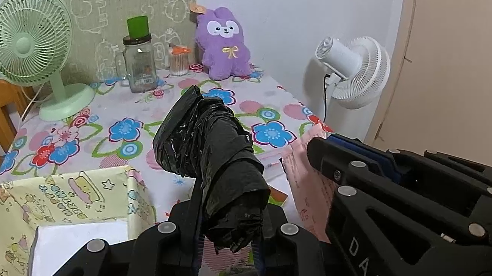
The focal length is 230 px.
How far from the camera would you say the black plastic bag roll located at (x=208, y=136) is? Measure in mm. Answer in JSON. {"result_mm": 109}
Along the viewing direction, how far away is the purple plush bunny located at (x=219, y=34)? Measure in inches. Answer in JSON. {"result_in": 23}
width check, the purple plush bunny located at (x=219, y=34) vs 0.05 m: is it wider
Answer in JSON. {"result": true}
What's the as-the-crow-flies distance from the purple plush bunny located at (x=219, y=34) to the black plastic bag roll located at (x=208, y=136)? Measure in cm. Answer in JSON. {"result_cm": 54}
